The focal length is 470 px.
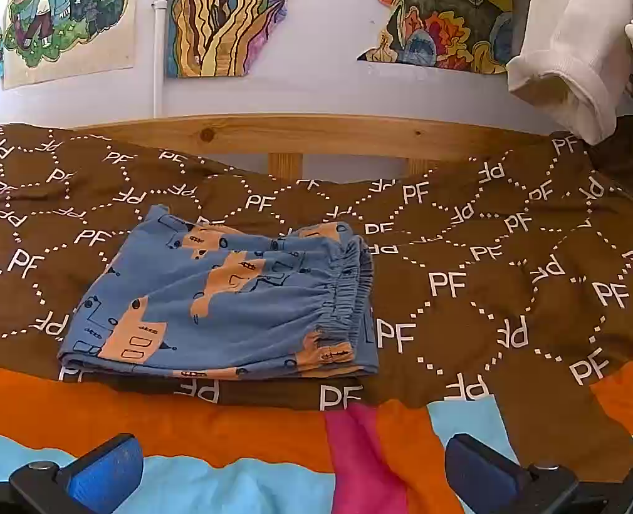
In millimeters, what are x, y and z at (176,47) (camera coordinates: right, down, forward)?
(-211, -334, 656)

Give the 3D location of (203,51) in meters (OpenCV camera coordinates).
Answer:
(-0.168, -0.324, 0.658)

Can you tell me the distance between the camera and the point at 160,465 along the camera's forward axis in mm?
232

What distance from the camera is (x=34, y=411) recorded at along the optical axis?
27.4 cm

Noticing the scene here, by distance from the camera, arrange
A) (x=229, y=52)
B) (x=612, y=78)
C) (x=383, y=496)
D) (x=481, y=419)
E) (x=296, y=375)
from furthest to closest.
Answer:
(x=229, y=52), (x=612, y=78), (x=296, y=375), (x=481, y=419), (x=383, y=496)

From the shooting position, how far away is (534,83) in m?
0.44

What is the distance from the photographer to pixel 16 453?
23.1 centimetres

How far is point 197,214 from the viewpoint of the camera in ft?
1.76

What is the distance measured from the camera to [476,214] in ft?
1.66

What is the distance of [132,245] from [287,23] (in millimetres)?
444

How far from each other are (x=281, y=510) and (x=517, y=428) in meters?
0.16

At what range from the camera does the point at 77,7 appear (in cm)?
63.1

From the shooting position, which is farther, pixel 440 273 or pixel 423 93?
pixel 423 93

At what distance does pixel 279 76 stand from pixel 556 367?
0.56m

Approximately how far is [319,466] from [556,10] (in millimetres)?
489

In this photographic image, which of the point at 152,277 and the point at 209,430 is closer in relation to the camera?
the point at 209,430

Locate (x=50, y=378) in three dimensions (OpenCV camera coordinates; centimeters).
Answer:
(-20.5, 8.8, 30.8)

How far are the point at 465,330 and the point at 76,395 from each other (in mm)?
302

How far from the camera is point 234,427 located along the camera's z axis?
0.920 ft

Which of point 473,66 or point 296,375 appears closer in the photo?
point 296,375

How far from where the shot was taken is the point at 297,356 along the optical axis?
30.4 cm

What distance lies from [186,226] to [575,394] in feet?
1.21

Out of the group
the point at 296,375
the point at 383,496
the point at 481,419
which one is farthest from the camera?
the point at 296,375
